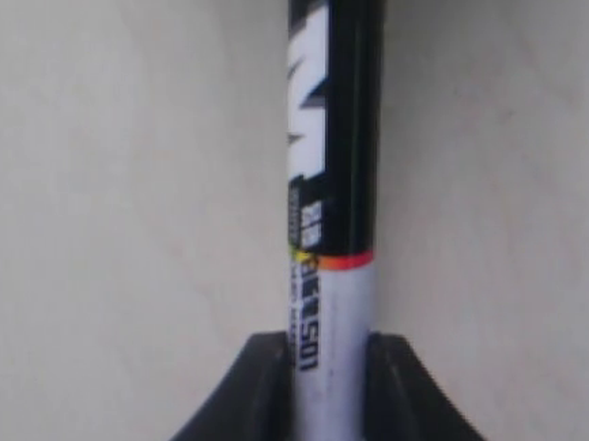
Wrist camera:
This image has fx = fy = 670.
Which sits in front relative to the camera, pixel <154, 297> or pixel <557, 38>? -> Pixel <557, 38>.
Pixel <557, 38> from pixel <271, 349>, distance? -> I get 73 mm.
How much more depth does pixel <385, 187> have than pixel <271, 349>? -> About 20 mm.
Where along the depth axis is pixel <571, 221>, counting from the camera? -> The depth is 127 mm.
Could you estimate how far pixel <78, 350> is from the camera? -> Its depth is about 147 mm.
